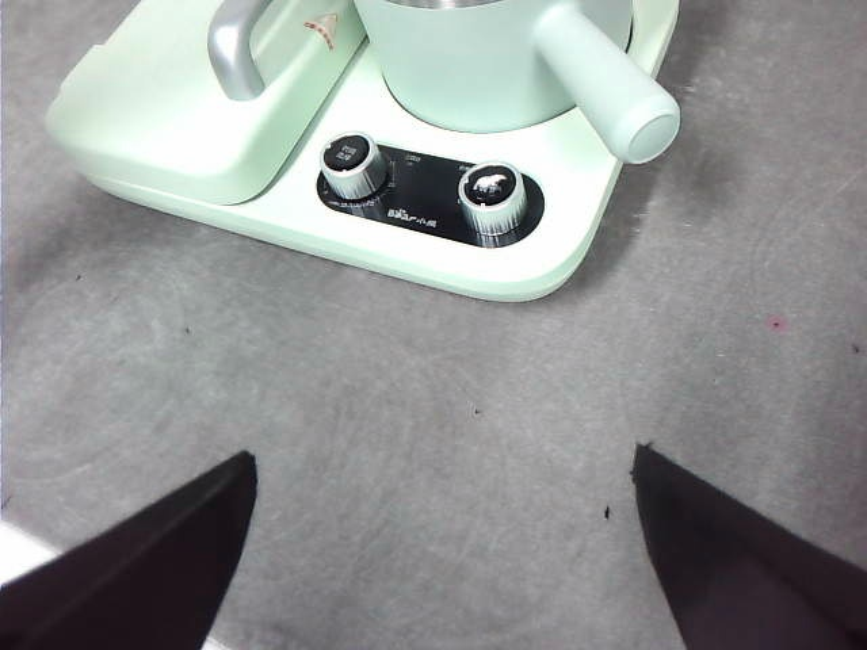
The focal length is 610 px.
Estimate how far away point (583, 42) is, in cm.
27.4
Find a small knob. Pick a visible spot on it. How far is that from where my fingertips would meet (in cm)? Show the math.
Where the fingertips would meet: at (449, 469), depth ≈ 12.3 cm
Small knob: at (354, 163), depth ≈ 33.2 cm
Ahead = object depth − fingertip depth = 33.2 − 12.3 = 20.9 cm
Right of the fingertips ≈ -5.0 cm
Down from the fingertips ≈ -11.7 cm
Distance = √(ahead² + right² + down²) = √(20.9² + (-5.0)² + (-11.7)²) = 24.5 cm
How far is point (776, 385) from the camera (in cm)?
30.5
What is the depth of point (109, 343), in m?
0.40
